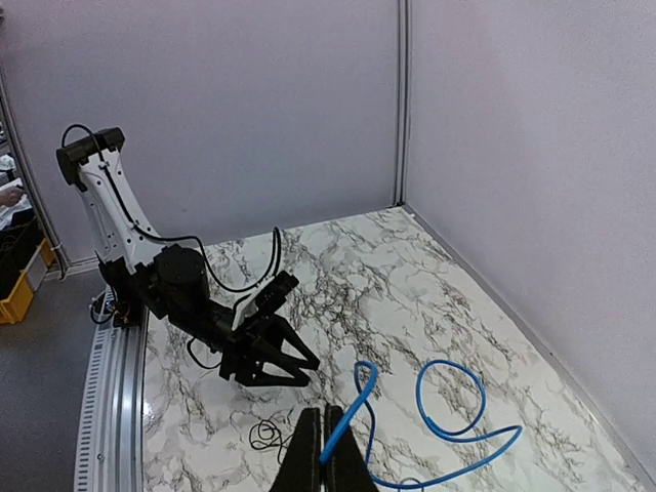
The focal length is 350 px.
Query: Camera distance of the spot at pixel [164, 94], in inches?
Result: 29.1 inches
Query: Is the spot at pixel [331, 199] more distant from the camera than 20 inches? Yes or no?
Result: Yes
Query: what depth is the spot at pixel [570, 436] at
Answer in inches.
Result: 15.9 inches
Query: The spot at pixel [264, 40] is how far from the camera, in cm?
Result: 74.0 centimeters
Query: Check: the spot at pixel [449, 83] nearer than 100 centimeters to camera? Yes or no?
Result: Yes
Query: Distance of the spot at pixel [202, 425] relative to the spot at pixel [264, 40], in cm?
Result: 81.1 centimeters
